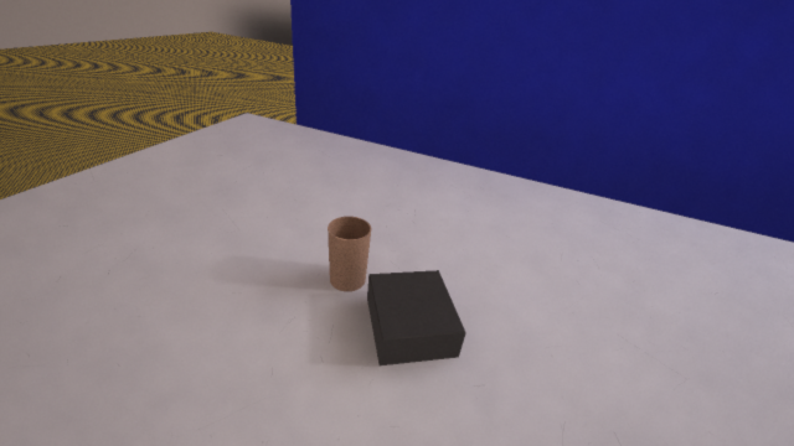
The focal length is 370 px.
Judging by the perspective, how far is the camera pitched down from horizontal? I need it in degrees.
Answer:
33
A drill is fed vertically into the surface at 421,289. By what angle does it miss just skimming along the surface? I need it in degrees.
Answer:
90
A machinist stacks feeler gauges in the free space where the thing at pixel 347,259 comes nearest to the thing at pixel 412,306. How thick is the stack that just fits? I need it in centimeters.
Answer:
1.3
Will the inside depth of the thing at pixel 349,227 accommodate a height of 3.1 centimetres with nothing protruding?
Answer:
yes
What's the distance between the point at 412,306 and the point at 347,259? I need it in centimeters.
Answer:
6.8
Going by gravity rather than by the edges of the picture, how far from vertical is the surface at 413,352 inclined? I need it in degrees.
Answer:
0
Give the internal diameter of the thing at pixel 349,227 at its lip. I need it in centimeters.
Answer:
3.4
